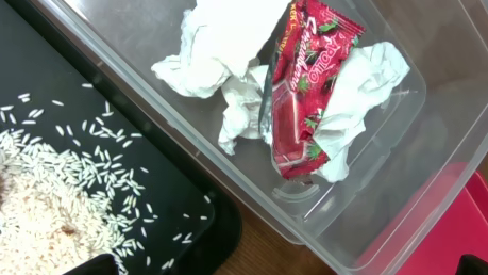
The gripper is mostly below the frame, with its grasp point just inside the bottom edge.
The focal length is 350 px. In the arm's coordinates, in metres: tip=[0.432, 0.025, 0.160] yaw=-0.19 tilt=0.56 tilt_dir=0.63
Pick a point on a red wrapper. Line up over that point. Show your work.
Red wrapper: at (305, 75)
Spot straight below the gripper: (196, 184)
Offset right in the image ≈ 0.068 m
Offset up in the image ≈ 0.078 m
Image right, in the arm's axes = (cos(yaw), sin(yaw)) = (cos(-0.19), sin(-0.19)) = (0.982, -0.189)
Image up, in the arm's axes = (-sin(yaw), cos(yaw)) = (0.189, 0.982)
Move = offset right * image right + offset up * image up = 0.068 * (0.982, -0.189) + 0.078 * (0.189, 0.982) = (0.082, 0.064) m
New position = tip + move = (0.432, 0.025) + (0.082, 0.064) = (0.514, 0.089) m
Length of the move = sqrt(0.082^2 + 0.064^2) = 0.104 m
Lined up before the move (within 0.02 m)? 0.104 >= 0.02, so no
